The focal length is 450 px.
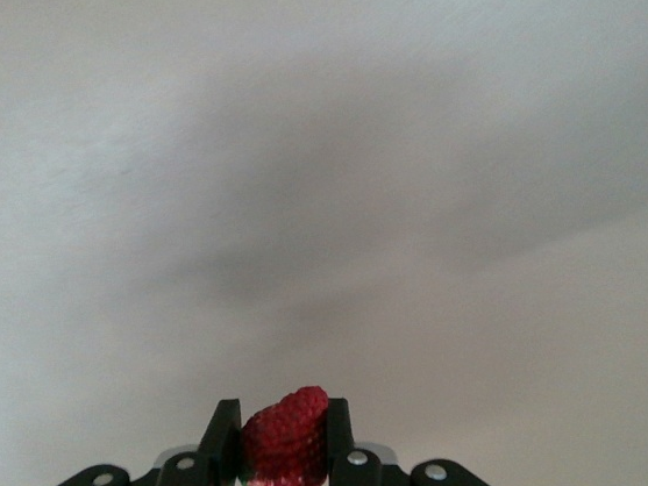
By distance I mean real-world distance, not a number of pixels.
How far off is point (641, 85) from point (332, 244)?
16.3 centimetres

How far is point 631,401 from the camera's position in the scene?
0.274 m

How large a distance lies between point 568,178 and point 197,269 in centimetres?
21.0

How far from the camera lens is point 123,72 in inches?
9.13

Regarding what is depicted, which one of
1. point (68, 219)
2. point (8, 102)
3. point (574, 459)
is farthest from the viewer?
point (574, 459)

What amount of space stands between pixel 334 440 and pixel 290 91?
0.545 feet

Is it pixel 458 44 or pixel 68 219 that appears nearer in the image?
pixel 458 44

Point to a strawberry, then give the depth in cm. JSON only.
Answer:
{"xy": [284, 441], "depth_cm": 13.4}

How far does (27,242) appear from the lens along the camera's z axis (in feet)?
0.921

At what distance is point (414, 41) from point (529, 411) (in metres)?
0.232

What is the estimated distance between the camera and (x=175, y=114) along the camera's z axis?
0.238m

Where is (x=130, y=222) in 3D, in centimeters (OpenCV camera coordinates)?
(-11.6, -1.2, 26.7)

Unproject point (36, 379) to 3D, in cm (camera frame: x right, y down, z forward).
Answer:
(-21.7, 10.3, 32.8)

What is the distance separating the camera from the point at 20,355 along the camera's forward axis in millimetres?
320

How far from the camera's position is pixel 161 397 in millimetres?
320

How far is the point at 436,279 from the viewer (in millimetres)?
257

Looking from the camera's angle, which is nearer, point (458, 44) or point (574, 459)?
point (458, 44)

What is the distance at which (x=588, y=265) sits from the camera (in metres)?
0.242
